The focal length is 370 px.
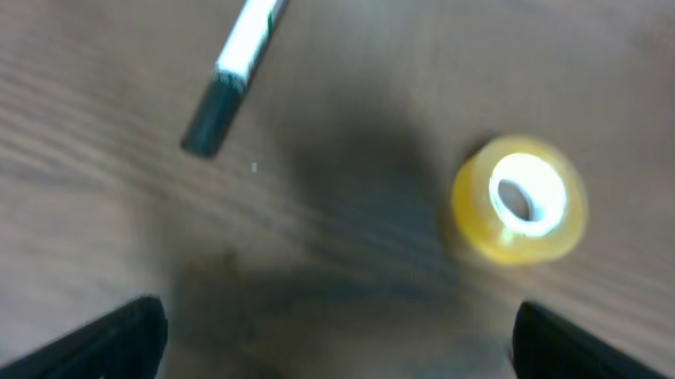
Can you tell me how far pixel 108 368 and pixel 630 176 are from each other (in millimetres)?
241

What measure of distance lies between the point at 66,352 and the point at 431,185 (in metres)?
0.151

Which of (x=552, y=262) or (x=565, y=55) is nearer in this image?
(x=552, y=262)

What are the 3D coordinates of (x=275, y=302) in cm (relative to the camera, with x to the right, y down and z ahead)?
(-2.5, 4.6, 15.3)

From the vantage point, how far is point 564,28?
22.4 centimetres

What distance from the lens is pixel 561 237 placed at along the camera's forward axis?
6.32 inches

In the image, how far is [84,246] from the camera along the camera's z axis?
14.9 cm

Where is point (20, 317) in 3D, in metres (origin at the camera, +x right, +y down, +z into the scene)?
(-0.119, 0.048, 0.138)

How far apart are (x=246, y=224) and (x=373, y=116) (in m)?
0.081

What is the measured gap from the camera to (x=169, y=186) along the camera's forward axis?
0.528ft

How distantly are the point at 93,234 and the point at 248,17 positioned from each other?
0.395 ft

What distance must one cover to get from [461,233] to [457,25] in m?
0.121

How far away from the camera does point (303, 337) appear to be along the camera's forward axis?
150mm

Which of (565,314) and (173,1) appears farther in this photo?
(173,1)

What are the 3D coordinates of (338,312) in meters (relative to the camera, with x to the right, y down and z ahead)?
(0.000, 0.051, 0.155)

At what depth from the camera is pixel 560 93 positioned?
20.8 cm

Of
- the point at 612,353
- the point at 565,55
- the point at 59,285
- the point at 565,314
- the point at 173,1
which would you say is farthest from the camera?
the point at 565,55

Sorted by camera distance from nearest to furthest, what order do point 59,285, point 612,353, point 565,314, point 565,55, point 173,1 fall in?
point 612,353, point 59,285, point 565,314, point 173,1, point 565,55

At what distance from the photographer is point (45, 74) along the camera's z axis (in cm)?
16.8

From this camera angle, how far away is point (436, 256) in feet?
0.554

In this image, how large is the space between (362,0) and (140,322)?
0.193 meters

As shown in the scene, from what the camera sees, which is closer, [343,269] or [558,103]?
[343,269]

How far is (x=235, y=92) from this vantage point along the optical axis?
0.170 meters
